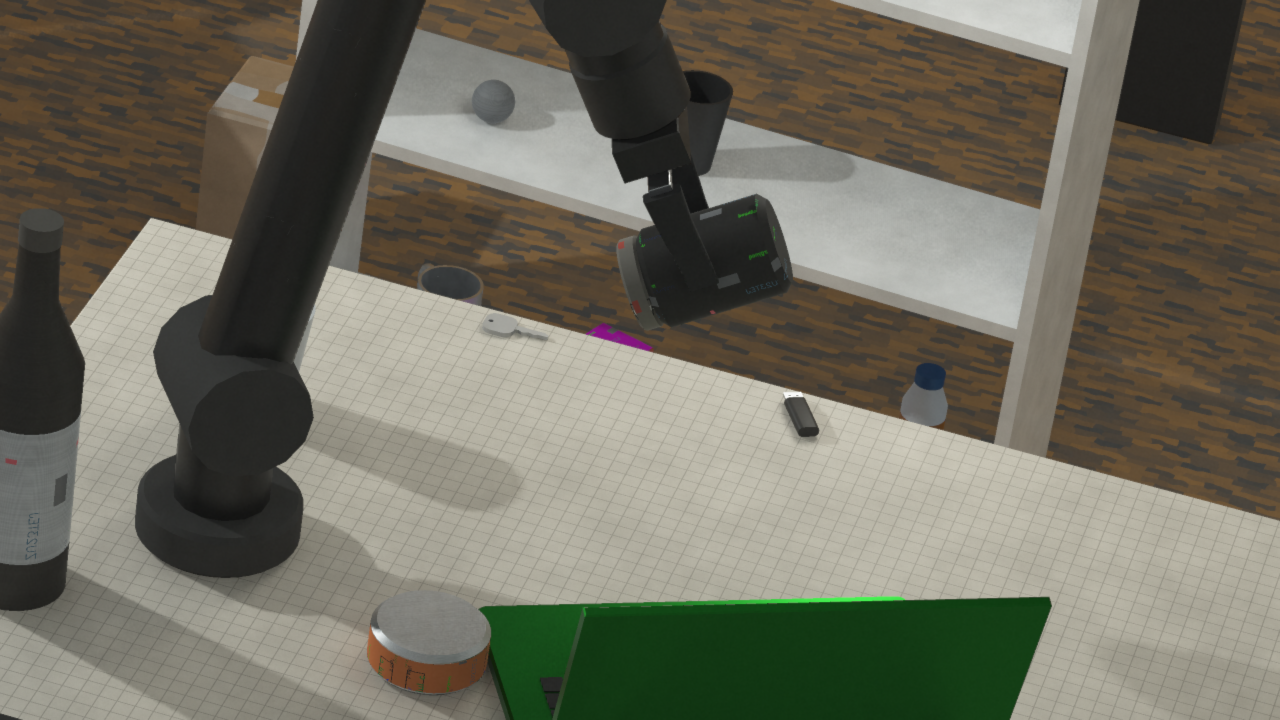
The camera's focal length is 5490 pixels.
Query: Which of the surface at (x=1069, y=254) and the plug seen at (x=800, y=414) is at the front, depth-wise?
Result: the plug seen at (x=800, y=414)
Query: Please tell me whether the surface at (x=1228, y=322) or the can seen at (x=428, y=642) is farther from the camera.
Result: the surface at (x=1228, y=322)
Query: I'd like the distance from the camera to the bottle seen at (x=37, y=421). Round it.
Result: 3.8 m
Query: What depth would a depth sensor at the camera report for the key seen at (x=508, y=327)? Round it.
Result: 4.2 m
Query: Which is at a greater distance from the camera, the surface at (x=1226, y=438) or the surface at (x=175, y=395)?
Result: the surface at (x=1226, y=438)
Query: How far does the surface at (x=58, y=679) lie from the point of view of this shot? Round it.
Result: 3.8 m
